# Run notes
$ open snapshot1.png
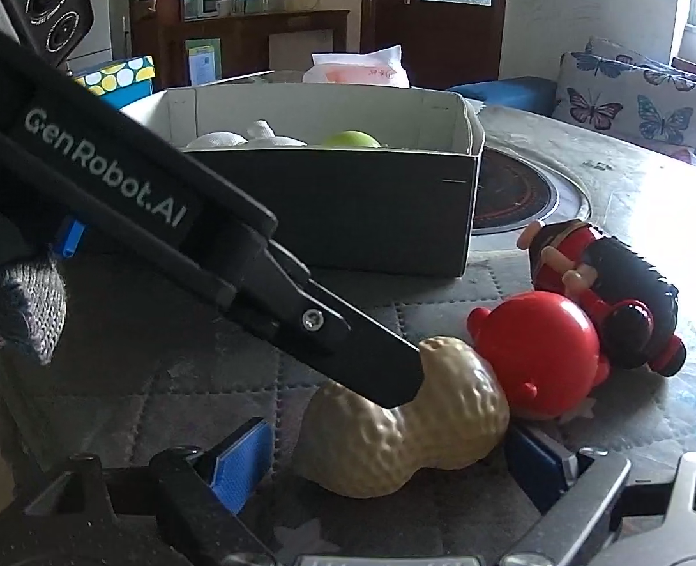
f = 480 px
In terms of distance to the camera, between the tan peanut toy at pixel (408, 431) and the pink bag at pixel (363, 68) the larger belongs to the pink bag.
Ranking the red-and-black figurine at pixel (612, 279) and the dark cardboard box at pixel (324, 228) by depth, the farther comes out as the dark cardboard box.
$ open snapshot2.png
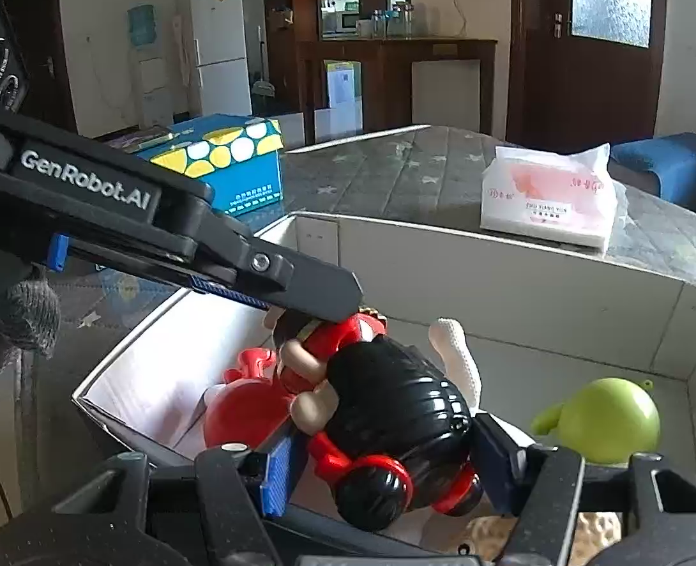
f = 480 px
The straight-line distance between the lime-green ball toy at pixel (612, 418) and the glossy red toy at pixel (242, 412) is 16.1 cm.
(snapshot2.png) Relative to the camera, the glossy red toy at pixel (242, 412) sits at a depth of 20.4 cm.
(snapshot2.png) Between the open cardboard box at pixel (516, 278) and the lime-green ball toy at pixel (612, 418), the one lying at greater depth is the open cardboard box.
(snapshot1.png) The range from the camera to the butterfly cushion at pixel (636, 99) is 133.2 cm.
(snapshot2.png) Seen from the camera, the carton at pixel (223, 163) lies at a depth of 45.6 cm.
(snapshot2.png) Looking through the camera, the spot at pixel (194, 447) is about 22.9 cm away.
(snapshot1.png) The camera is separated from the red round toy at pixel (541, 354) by 14.7 cm.
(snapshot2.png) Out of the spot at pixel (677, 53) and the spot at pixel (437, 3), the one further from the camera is the spot at pixel (437, 3).
